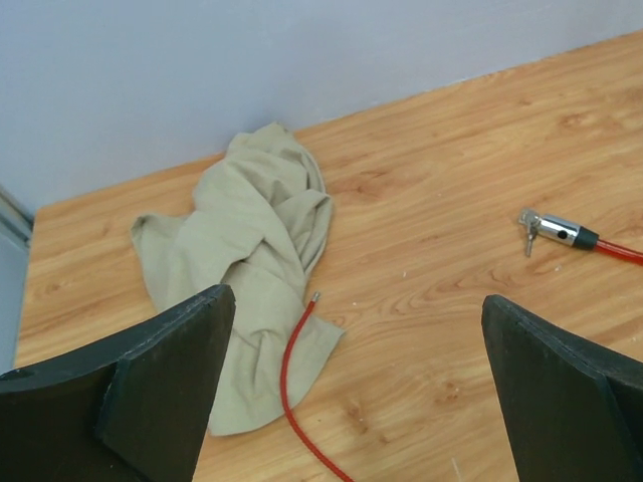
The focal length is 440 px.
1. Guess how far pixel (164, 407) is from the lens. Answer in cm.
Approximately 10.2 centimetres
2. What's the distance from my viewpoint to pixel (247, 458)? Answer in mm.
Approximately 387 millimetres
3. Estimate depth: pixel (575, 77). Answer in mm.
Approximately 633 millimetres
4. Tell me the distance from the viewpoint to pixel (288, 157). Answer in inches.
Approximately 22.5 inches
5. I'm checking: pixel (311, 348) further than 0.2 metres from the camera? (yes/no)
Yes
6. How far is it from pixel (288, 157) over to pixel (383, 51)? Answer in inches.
Approximately 7.9 inches
